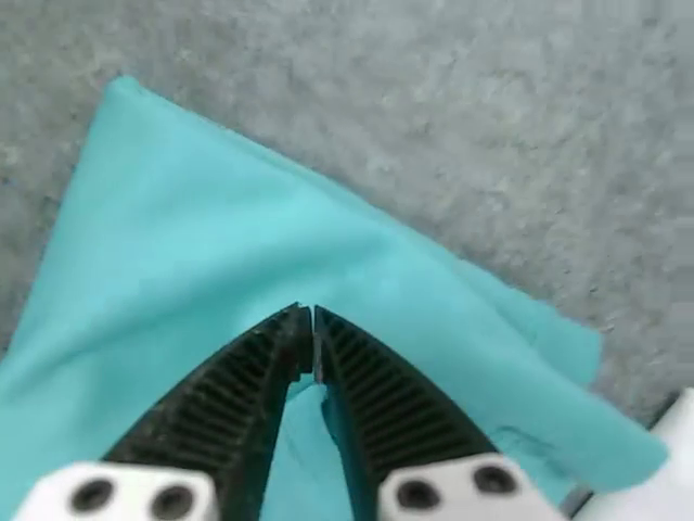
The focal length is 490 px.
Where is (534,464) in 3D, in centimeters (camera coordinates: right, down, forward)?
(6.3, 6.8, 16.2)

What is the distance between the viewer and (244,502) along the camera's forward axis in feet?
0.280

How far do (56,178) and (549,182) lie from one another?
0.151m

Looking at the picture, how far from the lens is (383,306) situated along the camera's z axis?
14.9 centimetres

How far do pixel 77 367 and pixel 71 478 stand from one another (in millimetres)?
81

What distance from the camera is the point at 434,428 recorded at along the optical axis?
0.090 metres

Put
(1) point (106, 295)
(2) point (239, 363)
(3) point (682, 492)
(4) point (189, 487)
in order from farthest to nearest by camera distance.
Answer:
(3) point (682, 492)
(1) point (106, 295)
(2) point (239, 363)
(4) point (189, 487)

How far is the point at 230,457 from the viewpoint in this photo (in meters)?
0.083

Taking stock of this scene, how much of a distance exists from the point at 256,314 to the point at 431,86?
8.7 cm

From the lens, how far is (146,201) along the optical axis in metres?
0.138

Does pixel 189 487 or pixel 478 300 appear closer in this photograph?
pixel 189 487

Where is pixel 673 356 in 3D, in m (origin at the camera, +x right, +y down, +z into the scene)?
(0.118, 0.036, 0.175)

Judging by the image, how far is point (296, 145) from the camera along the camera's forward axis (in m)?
0.149

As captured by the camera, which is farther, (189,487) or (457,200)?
(457,200)

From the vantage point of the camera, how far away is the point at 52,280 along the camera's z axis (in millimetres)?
143

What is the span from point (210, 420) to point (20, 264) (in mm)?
99

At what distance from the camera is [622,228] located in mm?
164

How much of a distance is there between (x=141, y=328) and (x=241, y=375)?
0.055m

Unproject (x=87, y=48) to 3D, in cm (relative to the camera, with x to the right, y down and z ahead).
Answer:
(-7.2, -5.8, 13.9)

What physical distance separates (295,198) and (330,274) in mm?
25

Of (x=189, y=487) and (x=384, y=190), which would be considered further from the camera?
(x=384, y=190)

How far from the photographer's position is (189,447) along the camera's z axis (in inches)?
3.32

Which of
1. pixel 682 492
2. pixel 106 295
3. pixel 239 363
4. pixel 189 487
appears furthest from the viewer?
pixel 682 492
